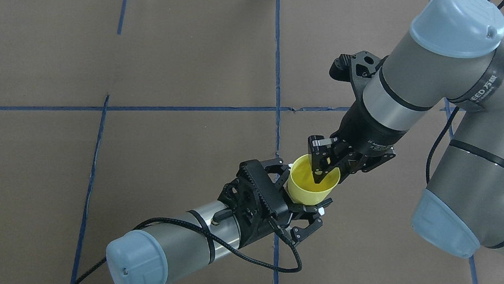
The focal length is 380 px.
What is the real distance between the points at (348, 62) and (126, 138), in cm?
57.3
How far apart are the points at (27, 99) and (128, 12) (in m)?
0.320
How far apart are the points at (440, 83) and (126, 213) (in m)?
0.675
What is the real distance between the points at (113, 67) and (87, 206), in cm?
34.1
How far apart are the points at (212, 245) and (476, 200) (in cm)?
30.6
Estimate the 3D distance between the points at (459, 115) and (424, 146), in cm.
12.0
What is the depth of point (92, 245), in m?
0.786
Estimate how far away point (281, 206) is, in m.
0.474
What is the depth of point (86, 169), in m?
0.839
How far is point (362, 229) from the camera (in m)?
0.796
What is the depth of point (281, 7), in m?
1.000
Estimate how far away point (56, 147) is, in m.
0.860
